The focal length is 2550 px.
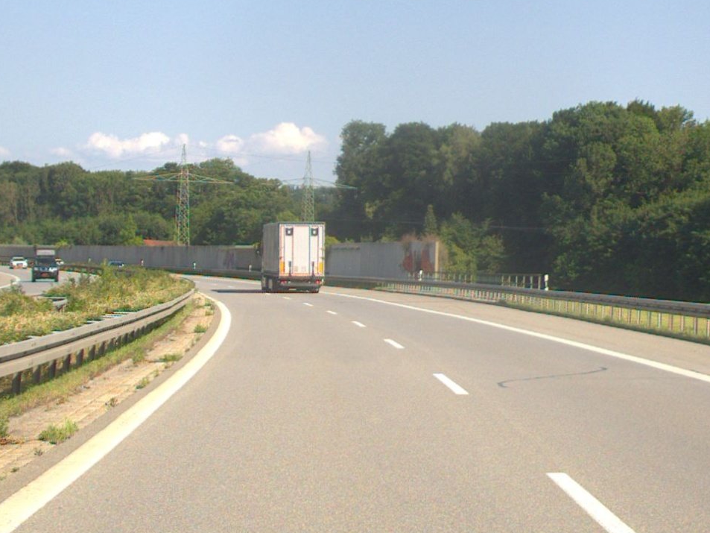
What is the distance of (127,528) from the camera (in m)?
14.7

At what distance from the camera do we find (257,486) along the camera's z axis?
1737cm

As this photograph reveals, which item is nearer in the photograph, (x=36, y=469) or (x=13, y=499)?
(x=13, y=499)

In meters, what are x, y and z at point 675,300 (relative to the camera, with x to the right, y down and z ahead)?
(8.01, 0.83, 63.74)

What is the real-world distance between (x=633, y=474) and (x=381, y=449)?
3007 mm

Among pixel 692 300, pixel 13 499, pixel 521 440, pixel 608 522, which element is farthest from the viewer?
pixel 692 300

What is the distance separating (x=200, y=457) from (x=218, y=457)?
0.14 m

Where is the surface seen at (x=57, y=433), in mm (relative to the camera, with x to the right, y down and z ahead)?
(-2685, 1500, 23071)

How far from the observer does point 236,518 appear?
15267 mm

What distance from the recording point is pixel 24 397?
25.7m

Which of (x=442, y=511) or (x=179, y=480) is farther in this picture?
(x=179, y=480)

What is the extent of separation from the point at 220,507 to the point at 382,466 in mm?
3216

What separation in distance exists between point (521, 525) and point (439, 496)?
2032mm

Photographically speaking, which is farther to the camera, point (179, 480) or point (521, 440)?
point (521, 440)

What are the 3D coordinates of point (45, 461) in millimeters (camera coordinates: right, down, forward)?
(-2394, 1495, 19793)

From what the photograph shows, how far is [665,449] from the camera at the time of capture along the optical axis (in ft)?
68.7

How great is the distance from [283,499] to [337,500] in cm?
39

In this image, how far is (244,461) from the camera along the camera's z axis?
1970cm

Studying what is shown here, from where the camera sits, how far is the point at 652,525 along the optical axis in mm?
14860

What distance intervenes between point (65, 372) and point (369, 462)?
11.7 metres

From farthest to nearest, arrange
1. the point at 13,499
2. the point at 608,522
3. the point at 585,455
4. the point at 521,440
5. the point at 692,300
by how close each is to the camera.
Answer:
the point at 692,300
the point at 521,440
the point at 585,455
the point at 13,499
the point at 608,522

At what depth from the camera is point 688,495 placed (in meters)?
16.9

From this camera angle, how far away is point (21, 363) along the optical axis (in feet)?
77.9
